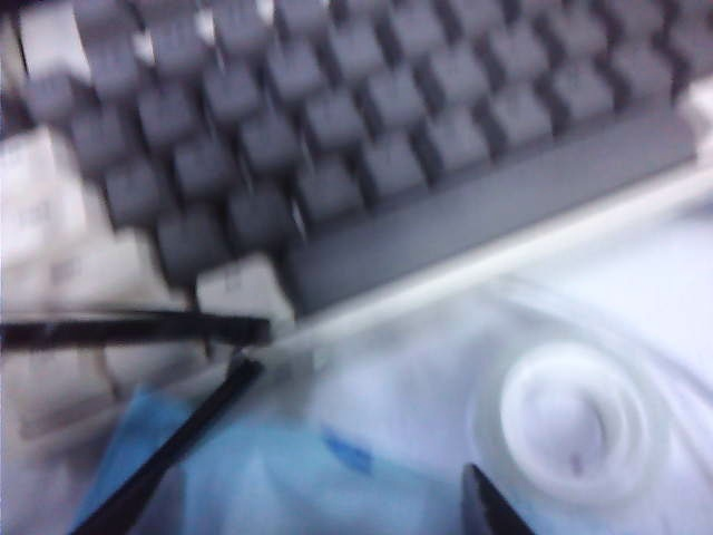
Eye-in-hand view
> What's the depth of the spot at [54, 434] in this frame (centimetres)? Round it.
12 cm
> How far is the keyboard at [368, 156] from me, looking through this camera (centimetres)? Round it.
14 cm
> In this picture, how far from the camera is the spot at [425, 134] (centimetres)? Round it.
14 cm
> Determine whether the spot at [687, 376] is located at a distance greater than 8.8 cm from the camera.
yes
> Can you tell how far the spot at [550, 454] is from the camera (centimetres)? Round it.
13 cm
